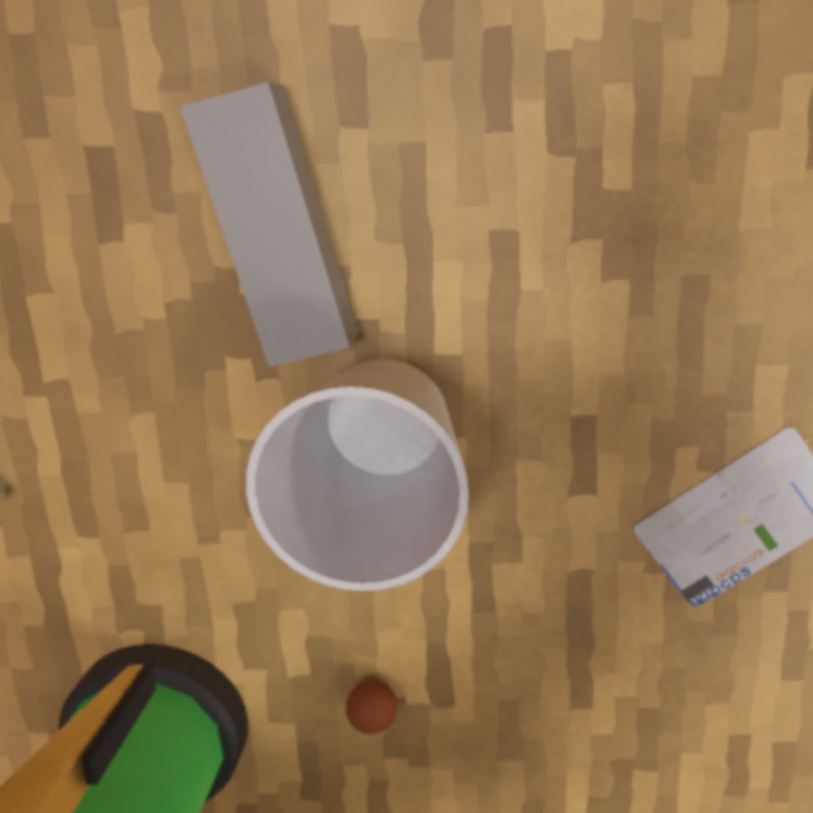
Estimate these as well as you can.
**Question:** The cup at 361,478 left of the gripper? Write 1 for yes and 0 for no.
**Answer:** 1

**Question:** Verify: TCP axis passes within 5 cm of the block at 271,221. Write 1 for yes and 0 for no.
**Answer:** 0

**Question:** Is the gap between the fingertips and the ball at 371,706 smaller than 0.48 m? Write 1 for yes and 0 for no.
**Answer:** 1

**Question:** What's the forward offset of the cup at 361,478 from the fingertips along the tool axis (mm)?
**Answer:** Approximately 236 mm.

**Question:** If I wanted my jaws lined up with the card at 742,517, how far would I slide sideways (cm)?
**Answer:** Right by 11.4 cm.

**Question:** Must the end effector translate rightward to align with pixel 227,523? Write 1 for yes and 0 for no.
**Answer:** 0

